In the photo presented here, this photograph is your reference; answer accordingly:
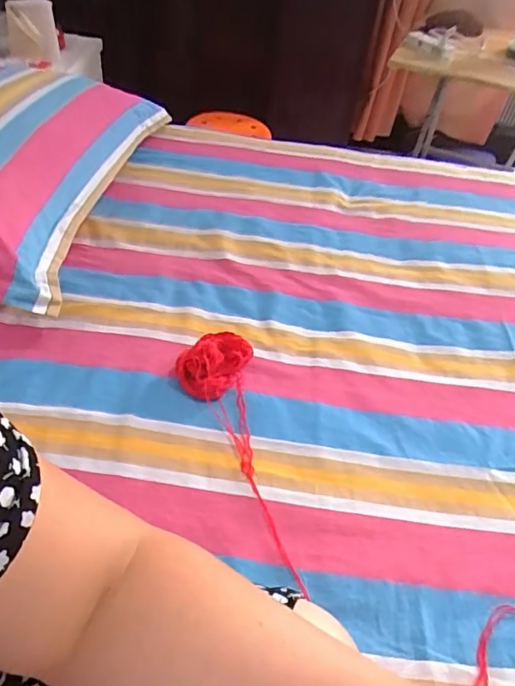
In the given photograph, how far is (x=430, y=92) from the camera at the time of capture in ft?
5.718

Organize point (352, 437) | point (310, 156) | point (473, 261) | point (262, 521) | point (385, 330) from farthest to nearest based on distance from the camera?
1. point (310, 156)
2. point (473, 261)
3. point (385, 330)
4. point (352, 437)
5. point (262, 521)

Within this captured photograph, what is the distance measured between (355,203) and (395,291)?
25.4 centimetres

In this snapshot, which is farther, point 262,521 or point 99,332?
point 99,332

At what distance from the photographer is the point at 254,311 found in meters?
0.752

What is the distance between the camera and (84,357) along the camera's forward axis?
25.76 inches

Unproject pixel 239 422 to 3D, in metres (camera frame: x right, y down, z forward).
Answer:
(-0.021, 0.094, 0.602)

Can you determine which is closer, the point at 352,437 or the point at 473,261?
the point at 352,437

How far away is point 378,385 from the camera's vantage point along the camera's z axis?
0.669m

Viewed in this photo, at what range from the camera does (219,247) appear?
85.5 centimetres

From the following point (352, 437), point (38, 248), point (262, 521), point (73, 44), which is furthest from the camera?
point (73, 44)

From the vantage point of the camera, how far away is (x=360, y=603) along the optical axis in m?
0.476

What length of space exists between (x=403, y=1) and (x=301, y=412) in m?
1.583

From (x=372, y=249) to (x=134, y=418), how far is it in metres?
0.514

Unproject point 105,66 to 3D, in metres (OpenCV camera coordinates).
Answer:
(-0.513, -0.934, 1.718)

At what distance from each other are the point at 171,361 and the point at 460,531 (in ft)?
1.265

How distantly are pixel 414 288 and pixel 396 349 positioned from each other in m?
0.162

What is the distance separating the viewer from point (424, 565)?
51.0cm

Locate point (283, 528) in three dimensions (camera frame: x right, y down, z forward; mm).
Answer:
(27, 190, 519)

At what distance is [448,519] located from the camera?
21.50 inches

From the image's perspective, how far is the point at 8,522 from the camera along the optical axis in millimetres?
237

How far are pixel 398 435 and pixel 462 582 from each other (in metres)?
0.171

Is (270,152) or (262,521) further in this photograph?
(270,152)
